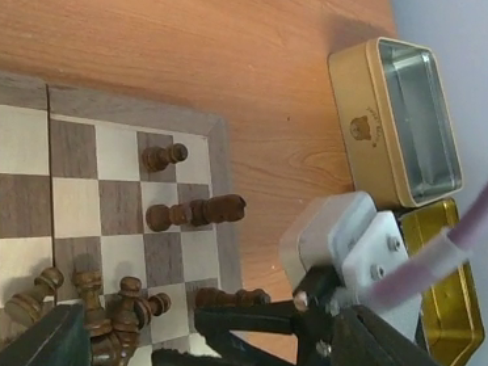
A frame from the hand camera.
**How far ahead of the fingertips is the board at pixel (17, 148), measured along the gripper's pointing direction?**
~15.4 centimetres

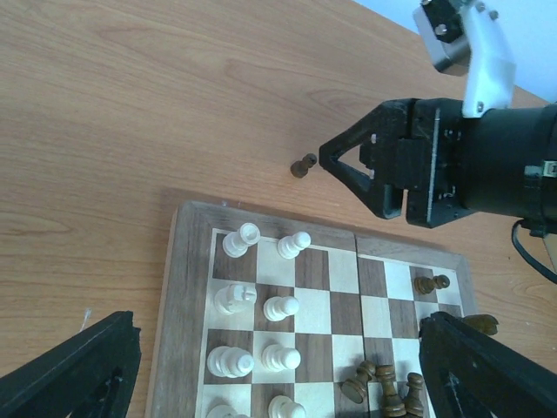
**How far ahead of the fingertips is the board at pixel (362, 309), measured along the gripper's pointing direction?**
~13.4 centimetres

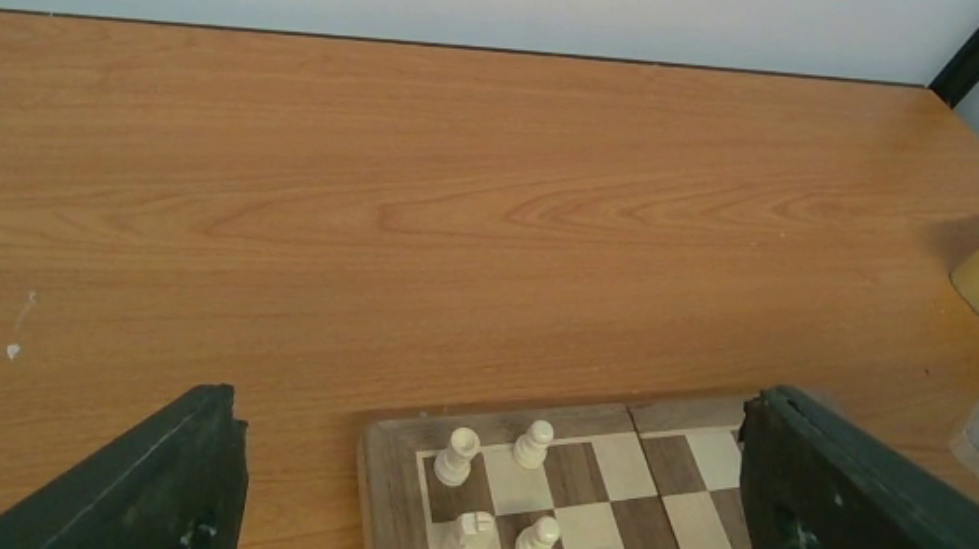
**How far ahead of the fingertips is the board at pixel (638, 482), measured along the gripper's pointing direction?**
~19.6 centimetres

